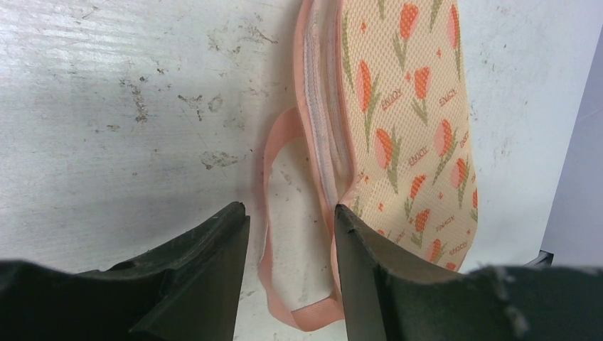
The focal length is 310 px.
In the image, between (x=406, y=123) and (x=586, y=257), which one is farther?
(x=586, y=257)

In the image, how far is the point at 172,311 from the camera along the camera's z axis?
6.3 centimetres

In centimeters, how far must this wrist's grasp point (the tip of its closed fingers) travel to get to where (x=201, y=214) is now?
6.4

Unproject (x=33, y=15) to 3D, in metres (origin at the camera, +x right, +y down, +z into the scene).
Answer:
(-0.107, -0.064, 0.123)

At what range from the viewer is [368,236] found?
9.7 cm

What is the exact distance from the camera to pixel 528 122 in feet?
1.372

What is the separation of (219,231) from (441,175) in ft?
0.709

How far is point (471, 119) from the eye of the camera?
0.331m

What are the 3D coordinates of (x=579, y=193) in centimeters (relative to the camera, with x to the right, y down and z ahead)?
(52.7, 3.6, 57.1)

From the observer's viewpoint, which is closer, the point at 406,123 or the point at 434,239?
the point at 406,123

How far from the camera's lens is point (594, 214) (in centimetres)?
55.9

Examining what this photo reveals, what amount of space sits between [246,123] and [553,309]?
6.76 inches

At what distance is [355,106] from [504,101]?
0.279 m

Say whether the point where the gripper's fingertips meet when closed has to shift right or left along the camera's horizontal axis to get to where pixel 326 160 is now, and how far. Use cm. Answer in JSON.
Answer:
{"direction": "right", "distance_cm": 2.1}

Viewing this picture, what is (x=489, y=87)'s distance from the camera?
33.8 cm

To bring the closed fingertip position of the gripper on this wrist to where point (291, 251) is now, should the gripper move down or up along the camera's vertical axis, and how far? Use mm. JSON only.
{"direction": "down", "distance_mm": 41}

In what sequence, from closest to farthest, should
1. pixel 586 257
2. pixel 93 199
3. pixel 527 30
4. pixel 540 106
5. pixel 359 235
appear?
pixel 359 235, pixel 93 199, pixel 527 30, pixel 540 106, pixel 586 257

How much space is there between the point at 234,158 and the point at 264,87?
0.047 metres

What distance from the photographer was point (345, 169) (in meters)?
0.196

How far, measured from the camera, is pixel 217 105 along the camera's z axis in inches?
6.82

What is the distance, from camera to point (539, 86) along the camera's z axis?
410 mm

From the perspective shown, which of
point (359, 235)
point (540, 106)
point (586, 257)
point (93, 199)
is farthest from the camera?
point (586, 257)

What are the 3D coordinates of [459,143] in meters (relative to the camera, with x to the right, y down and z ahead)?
(0.138, -0.027, 0.265)

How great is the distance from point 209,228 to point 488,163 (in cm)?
38.3

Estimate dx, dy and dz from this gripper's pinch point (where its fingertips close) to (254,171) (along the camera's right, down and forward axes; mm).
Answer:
(-24, -19, 47)

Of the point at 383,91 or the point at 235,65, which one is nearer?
the point at 235,65

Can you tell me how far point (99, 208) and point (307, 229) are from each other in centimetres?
13.6
